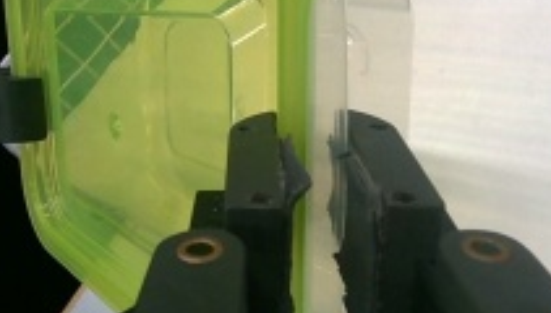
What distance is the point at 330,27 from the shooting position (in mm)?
95

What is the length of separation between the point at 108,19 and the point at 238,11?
0.060 meters

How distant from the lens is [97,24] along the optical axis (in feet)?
0.676

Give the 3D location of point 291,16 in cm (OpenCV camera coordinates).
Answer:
(0.3, -2.3, 9.4)

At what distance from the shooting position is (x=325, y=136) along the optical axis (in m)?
0.097

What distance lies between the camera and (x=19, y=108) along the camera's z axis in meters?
0.227

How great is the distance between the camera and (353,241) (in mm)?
84

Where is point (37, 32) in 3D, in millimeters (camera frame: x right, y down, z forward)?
(-93, -49, 217)

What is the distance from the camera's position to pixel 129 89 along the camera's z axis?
0.206 metres

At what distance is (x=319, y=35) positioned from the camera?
94 millimetres

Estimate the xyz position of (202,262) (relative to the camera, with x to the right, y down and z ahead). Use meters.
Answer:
(-0.009, 0.012, 0.067)

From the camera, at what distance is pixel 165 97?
0.196 metres

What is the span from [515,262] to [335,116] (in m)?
0.041

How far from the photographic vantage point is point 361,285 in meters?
0.081
